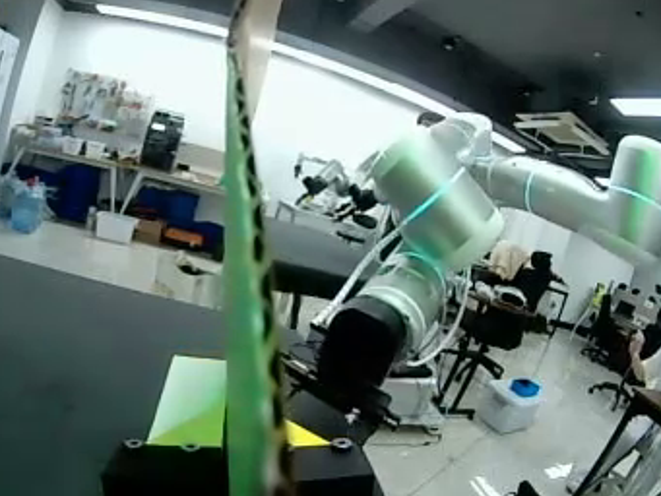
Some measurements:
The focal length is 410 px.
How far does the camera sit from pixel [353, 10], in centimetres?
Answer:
approximately 399.4cm
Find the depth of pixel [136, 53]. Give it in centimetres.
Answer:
approximately 406.2cm
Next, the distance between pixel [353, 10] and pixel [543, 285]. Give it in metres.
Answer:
approximately 3.348m
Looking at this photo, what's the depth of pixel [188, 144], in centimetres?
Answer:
approximately 435.9cm
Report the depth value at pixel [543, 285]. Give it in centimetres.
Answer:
approximately 303.3cm
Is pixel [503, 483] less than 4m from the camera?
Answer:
yes
